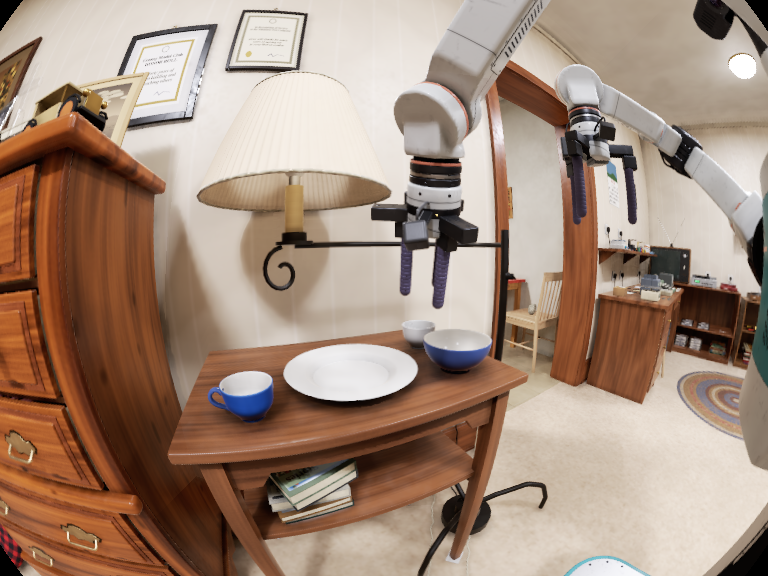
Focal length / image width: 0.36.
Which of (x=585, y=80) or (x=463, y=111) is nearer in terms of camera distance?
(x=463, y=111)

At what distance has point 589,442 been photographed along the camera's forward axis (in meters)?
1.117

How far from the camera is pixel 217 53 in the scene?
598 mm

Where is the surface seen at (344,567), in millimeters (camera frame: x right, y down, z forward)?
(-137, 973, 612)

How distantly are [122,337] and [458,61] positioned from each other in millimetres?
709

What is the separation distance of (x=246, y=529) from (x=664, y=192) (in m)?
4.707

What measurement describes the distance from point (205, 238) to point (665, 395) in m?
3.004

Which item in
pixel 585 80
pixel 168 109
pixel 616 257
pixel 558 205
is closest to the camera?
pixel 585 80

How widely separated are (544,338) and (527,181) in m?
1.621

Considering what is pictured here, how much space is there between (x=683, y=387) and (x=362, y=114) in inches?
119.91

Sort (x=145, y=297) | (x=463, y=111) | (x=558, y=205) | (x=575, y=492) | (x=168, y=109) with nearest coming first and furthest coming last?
1. (x=463, y=111)
2. (x=145, y=297)
3. (x=168, y=109)
4. (x=575, y=492)
5. (x=558, y=205)

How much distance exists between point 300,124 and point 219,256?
511 millimetres

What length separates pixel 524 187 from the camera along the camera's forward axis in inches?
100.84

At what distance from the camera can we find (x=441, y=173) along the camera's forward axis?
0.287 m

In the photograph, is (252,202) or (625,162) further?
(252,202)

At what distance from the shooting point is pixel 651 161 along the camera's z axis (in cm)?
225.5

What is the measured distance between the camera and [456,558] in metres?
0.628

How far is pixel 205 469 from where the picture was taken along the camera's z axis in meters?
0.291

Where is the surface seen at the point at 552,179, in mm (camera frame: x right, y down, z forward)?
(1640, -1056, 2224)

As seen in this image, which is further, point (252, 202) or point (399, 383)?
point (252, 202)

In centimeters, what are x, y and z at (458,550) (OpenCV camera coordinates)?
(25.0, 88.1, 61.4)

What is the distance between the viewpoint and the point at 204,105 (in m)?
0.629

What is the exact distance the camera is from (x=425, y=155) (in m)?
0.280
